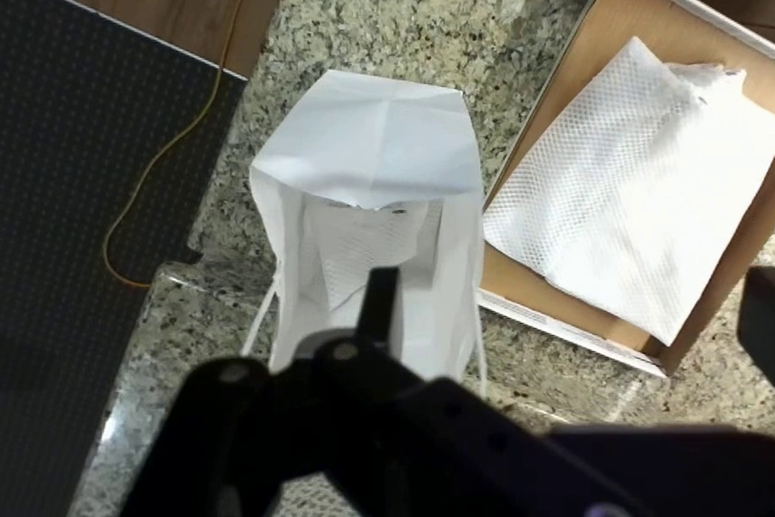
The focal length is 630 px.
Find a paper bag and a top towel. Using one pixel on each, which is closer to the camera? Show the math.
Paper bag: at (372, 141), depth ≈ 42.0 cm
Top towel: at (633, 188), depth ≈ 69.0 cm
Depths: 42.0 < 69.0
Answer: paper bag
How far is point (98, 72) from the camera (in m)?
1.421
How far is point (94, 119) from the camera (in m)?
1.459
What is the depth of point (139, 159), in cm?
150.2
